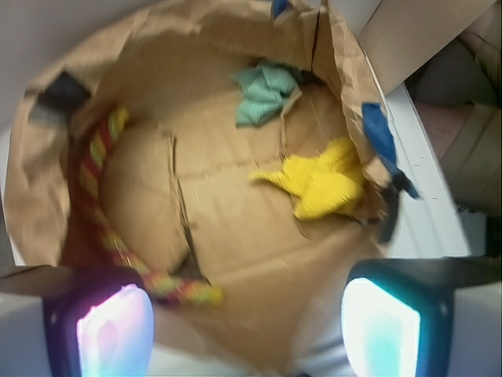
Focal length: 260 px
Before the grasp: does the teal rag fit within a 10 centimeters grip aperture? -> yes
Determine whether the brown paper basin or the yellow cloth is closer to the camera. -> the yellow cloth
